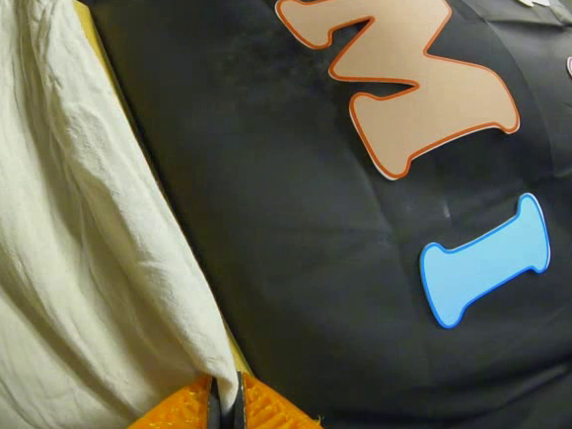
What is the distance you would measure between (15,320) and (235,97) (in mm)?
481

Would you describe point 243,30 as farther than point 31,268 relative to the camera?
Yes

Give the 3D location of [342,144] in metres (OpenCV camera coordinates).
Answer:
(0.093, -0.126, 0.490)

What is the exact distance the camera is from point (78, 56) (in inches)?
4.35

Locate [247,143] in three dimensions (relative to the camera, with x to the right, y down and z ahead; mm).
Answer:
(-60, -133, 506)

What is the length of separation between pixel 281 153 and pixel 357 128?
0.432 ft

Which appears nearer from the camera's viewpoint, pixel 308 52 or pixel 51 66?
pixel 51 66

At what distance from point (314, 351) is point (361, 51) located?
1.896ft

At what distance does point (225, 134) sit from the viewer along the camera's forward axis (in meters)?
0.507

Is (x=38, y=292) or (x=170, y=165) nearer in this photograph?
(x=38, y=292)

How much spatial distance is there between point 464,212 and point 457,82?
0.250m

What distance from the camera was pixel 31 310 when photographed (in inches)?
4.33

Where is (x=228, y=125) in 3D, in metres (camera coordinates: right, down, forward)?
(-0.091, -0.170, 0.503)

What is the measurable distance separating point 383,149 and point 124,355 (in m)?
0.471

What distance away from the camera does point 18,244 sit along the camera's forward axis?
0.359ft

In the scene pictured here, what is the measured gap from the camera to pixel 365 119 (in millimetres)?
476

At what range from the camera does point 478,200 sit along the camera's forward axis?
0.480 meters

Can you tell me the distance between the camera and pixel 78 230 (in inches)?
5.03

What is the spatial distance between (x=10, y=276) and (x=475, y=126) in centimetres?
61.8

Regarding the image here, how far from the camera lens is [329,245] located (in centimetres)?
51.4

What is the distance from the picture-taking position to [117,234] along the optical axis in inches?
4.47
